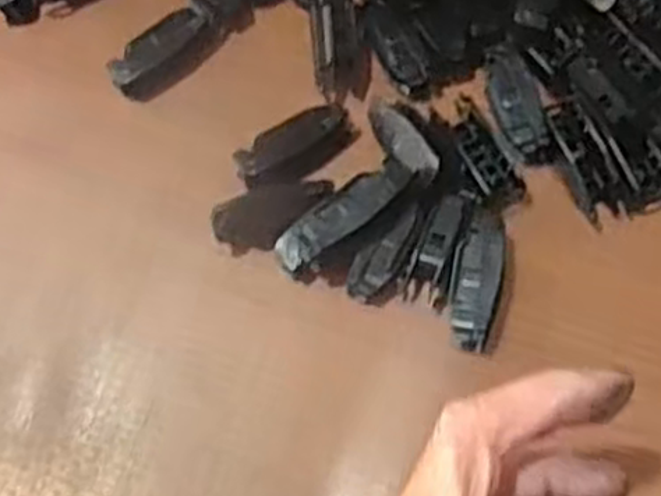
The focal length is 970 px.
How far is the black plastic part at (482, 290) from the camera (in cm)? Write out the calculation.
Endpoints: (491, 212), (466, 351)
Actual size ≈ 5.3 cm
Size in the image = √((491 - 466)² + (351 - 212)²) = 141 px
Depth = focal length × actual size / size in the image = 970 × 5.3 / 141 = 36.5 cm
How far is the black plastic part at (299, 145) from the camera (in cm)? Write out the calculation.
Endpoints: (238, 176), (349, 115)
Actual size ≈ 5.1 cm
Size in the image = √((349 - 238)² + (176 - 115)²) = 127 px
Depth = focal length × actual size / size in the image = 970 × 5.1 / 127 = 39.0 cm
